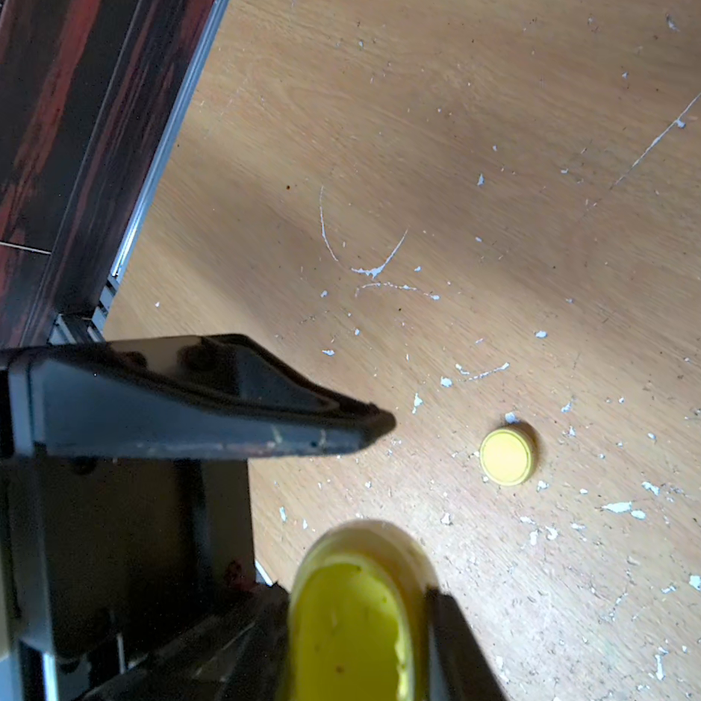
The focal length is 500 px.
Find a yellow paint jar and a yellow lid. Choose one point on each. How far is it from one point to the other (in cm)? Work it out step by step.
Yellow paint jar: pixel (365, 579), depth ≈ 7.7 cm
Yellow lid: pixel (509, 458), depth ≈ 30.7 cm
Offset across the image ≈ 10.5 cm
Depth offset = 30.7 − 7.7 = 23.0 cm
Total distance = √(offset across the image² + depth offset²) = √(10.5² + 23.0²) = 25.3 cm
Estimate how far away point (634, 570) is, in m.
0.271
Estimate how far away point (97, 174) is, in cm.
63.0
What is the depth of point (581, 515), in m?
0.289
